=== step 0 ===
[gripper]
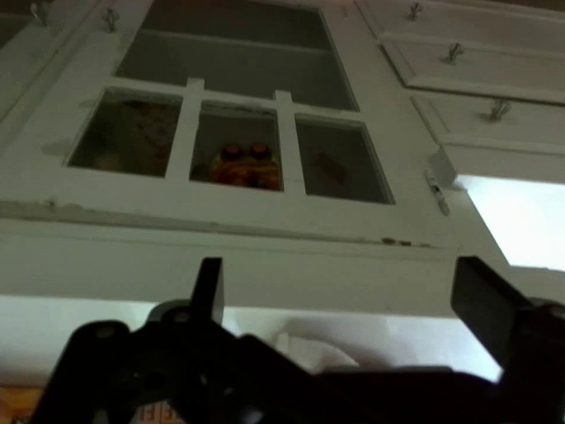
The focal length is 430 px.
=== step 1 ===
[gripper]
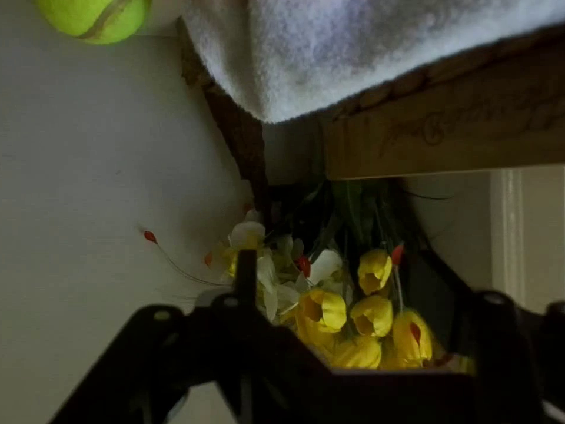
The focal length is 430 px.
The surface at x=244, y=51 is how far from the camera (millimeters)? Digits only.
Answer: 194
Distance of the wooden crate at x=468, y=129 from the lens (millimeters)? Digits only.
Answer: 215
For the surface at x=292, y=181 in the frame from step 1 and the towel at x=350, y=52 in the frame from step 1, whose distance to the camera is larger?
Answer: surface at x=292, y=181 in the frame from step 1
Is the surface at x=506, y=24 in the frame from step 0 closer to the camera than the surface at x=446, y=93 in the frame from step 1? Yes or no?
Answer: No
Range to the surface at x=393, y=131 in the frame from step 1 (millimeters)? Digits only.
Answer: 270
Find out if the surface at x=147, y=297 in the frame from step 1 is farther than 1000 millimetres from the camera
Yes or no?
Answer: No
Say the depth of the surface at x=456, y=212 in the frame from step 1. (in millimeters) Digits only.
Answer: 551
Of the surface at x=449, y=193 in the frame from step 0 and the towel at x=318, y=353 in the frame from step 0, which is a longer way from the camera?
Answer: surface at x=449, y=193 in the frame from step 0
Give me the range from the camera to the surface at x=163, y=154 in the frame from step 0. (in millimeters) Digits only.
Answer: 494
